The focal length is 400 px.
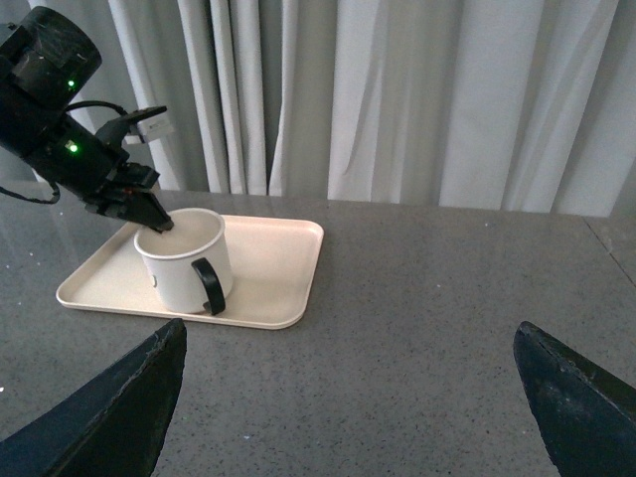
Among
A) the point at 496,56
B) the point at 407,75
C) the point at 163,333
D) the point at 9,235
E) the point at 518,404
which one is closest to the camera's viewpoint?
the point at 163,333

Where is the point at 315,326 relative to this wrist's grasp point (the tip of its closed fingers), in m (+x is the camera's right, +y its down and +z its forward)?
(-0.011, 0.069, 0.336)

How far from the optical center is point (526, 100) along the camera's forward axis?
0.539 meters

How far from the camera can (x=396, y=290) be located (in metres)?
0.487

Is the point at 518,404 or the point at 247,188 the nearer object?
the point at 518,404

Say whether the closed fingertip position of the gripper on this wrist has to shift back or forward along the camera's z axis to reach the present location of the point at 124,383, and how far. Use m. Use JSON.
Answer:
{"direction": "back", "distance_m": 0.027}

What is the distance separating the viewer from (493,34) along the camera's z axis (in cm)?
49.8

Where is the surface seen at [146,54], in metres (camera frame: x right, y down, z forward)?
(-0.268, -0.295, 0.611)

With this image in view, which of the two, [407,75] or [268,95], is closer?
[407,75]

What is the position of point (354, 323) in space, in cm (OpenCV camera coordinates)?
(4.0, 8.9, 44.1)

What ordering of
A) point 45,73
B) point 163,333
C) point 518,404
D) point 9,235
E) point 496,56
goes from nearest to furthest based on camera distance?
1. point 163,333
2. point 45,73
3. point 518,404
4. point 496,56
5. point 9,235

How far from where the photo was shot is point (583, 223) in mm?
626

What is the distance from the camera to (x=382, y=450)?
1.038 ft

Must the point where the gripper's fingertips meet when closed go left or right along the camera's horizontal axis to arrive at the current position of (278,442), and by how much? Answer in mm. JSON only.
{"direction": "left", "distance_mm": 40}

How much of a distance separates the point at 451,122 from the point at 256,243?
34.1 centimetres

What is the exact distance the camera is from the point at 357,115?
583 mm

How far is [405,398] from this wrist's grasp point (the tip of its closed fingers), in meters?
0.292

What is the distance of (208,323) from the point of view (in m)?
0.442

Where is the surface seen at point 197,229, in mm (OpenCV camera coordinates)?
(-147, -17, 482)

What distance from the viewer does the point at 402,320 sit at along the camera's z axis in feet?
1.453

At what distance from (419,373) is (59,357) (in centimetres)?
36.5

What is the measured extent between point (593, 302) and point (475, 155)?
0.853 feet

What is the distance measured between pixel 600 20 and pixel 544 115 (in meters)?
0.119

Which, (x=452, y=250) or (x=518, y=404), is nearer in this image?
(x=518, y=404)

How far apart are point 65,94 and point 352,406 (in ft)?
1.174

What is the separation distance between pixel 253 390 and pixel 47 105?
0.978ft

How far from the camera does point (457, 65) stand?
0.545m
